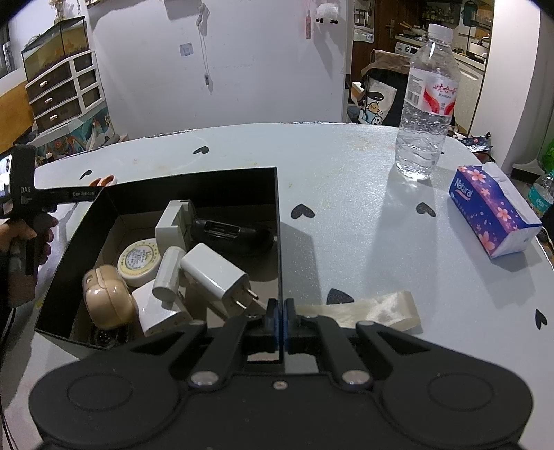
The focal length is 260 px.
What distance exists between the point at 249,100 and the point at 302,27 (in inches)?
16.06

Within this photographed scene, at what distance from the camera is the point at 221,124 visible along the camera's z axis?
3.587 ft

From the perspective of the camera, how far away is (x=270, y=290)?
0.739 ft

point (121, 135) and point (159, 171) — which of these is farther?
point (121, 135)

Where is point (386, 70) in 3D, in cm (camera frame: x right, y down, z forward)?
(43.5, -71.7, 85.0)

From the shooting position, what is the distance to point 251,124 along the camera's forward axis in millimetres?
464

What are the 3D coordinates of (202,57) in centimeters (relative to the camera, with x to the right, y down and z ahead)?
(-34.1, -77.0, 84.8)

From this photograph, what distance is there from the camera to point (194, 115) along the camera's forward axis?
1049 mm

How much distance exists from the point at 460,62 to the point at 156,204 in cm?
222.9

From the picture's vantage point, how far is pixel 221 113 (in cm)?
105.3

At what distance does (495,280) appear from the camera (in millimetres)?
218

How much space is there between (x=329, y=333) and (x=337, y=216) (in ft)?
0.72

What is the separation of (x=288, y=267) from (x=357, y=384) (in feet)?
0.64

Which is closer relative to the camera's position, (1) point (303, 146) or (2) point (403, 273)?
(2) point (403, 273)

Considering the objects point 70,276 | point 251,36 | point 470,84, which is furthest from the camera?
point 470,84

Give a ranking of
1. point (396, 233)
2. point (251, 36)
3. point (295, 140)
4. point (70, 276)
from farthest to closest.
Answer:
point (251, 36)
point (295, 140)
point (396, 233)
point (70, 276)

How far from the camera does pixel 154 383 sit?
0.161 feet

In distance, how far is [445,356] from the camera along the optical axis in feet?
0.19

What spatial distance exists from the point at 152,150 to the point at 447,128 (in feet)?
1.62

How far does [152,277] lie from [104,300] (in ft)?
0.22

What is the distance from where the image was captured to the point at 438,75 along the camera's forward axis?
0.727ft

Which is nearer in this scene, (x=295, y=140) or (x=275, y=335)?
(x=275, y=335)

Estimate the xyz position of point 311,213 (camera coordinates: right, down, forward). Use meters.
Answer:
(0.033, -0.031, 0.294)
